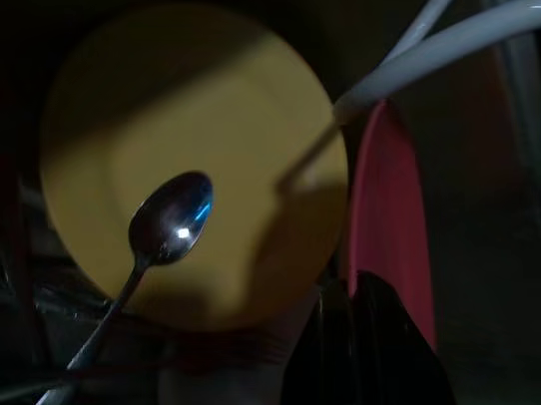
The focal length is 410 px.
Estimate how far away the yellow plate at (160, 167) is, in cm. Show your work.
True size ≈ 16.8 cm
Edge pixels: (40, 167), (346, 167)
Size in the image = 346 - 40 = 306 px
Distance from the camera = focal length * true size / size in the image = 410 * 16.8 / 306 = 22.5 cm
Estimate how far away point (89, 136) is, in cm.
21.4
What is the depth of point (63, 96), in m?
0.207
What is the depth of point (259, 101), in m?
0.249
